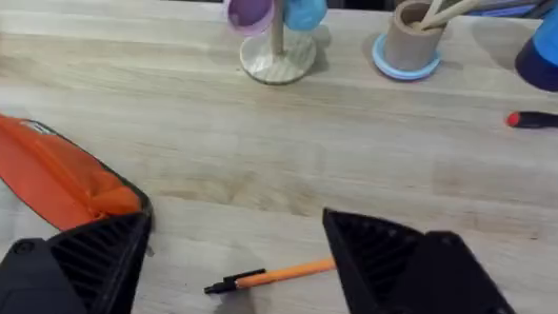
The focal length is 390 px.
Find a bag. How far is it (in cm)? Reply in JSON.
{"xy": [54, 172], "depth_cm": 36.8}
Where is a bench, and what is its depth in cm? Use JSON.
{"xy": [205, 148], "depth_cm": 46.4}
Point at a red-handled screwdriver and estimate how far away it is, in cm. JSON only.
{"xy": [534, 119], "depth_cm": 42.2}
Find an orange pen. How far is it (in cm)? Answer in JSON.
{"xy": [272, 276], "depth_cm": 38.3}
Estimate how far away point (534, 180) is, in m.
0.406
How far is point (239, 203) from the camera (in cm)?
43.0
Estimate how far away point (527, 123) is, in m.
0.425
